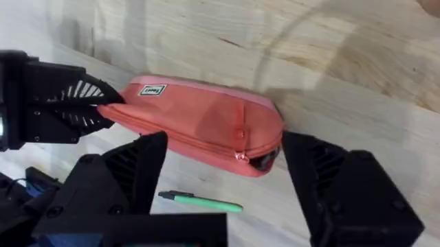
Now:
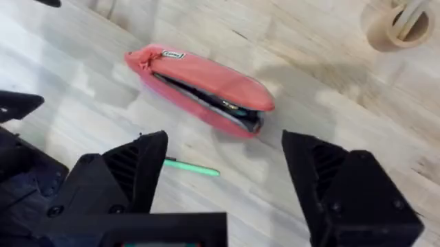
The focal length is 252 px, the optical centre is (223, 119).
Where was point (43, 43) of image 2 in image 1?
hidden
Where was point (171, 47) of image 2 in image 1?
[156, 76]
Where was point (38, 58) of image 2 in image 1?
hidden
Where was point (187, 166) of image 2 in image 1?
[205, 201]
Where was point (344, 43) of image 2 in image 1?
[381, 20]
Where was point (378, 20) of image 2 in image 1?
out of view
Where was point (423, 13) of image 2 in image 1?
out of view
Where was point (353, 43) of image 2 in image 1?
[396, 17]
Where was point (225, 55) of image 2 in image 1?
[217, 71]
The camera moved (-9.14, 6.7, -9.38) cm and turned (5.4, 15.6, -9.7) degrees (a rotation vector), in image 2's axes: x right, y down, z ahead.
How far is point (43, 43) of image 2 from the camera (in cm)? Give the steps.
Match in image 1: hidden, so can't triangulate
Estimated depth ≈ 45.3 cm
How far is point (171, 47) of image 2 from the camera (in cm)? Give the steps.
Match in image 1: (156, 76)
Lens distortion: small
Corrected for the turn = (156, 76) rotated by (-5.4, -15.6, 9.7) degrees = (84, 79)
Shift in x = 84 - 171 = -87 px
Pixels from centre = 84 - 223 = -139 px
Depth = (focal length × move right - pixels from centre × move ahead) / shift = (252 × (-9.14) - (-139) × (-9.38)) / (-87) = (-2303.28 - 1303.82) / (-87) = -3607.1 / (-87) = 41.5 cm
